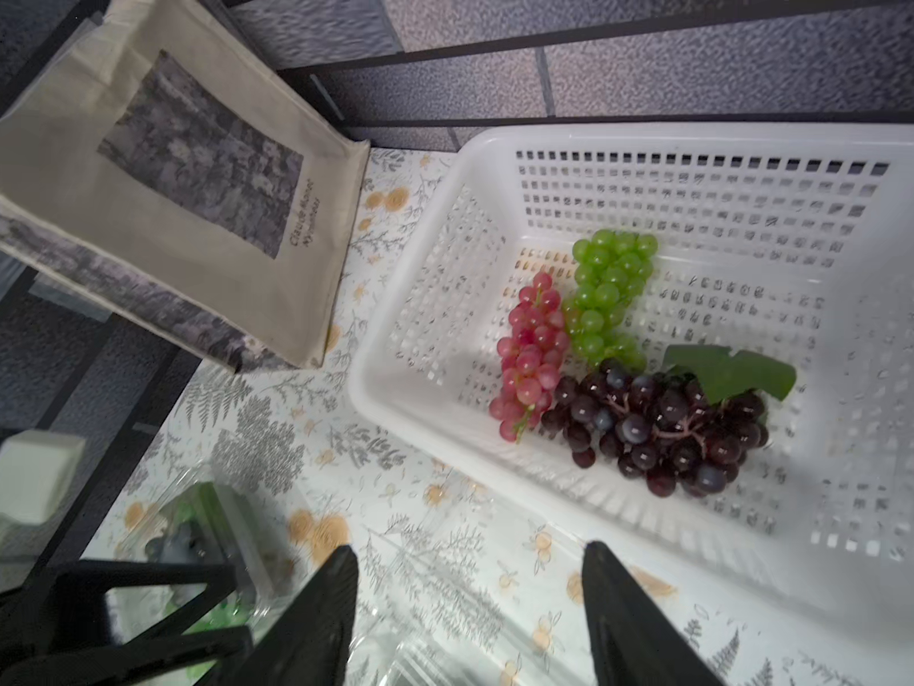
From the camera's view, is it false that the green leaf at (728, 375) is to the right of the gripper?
no

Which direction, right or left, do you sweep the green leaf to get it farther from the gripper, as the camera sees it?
right

